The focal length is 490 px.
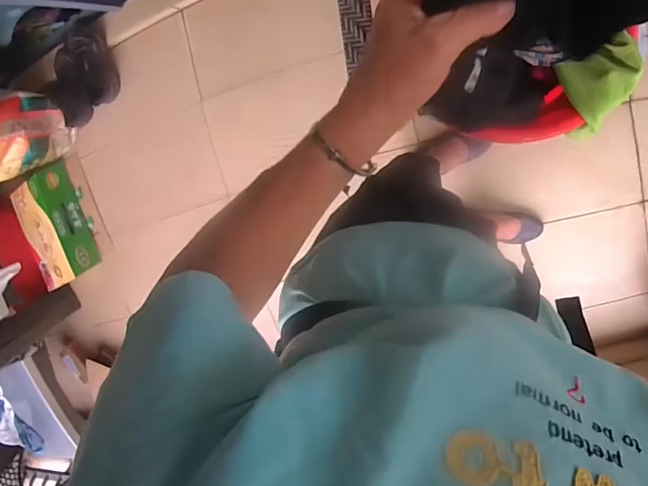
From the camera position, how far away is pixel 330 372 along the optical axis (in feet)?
0.68

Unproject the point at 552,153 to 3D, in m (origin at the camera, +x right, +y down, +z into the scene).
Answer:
(0.615, -0.254, 1.205)

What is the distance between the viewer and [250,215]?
0.31 metres

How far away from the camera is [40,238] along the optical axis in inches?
65.47

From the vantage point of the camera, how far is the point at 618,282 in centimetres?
126.7

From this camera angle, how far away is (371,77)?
269 mm

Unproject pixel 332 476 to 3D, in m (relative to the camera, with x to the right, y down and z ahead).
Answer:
(-0.001, 0.086, 0.166)

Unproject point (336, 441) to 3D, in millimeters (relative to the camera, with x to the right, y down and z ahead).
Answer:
(1, 76, 178)

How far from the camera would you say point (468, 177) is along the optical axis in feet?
4.29

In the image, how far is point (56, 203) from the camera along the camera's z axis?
5.571ft

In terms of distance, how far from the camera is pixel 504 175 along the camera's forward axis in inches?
49.85

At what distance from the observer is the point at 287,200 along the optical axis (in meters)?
0.30

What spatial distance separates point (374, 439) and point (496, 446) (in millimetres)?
57

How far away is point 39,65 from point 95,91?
31.5 centimetres

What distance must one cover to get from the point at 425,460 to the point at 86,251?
1842 millimetres
